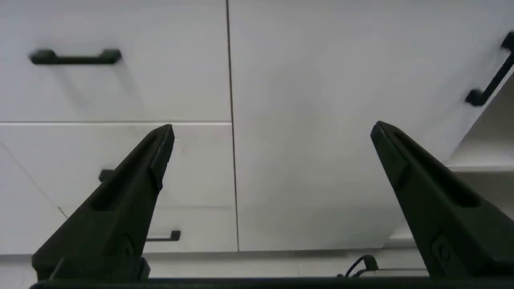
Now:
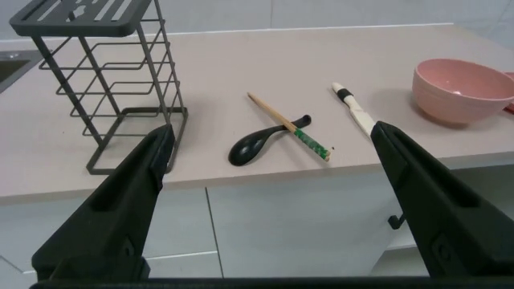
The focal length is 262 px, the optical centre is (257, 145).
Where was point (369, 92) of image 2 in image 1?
out of view
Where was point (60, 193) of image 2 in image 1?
out of view
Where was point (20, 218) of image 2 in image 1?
out of view
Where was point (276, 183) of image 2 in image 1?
out of view
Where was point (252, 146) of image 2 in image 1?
out of view
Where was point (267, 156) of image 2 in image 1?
out of view
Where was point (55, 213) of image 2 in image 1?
out of view
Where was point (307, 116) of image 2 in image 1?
out of view
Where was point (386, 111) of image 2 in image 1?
out of view
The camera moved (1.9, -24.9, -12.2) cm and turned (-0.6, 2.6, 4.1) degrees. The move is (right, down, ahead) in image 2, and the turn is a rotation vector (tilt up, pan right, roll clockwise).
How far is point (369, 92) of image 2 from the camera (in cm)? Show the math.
Same point in image 1: out of view, so can't triangulate
Depth by eye ≈ 53.3 cm
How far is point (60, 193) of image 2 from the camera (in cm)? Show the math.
Same point in image 1: out of view, so can't triangulate
Depth by eye ≈ 34.8 cm
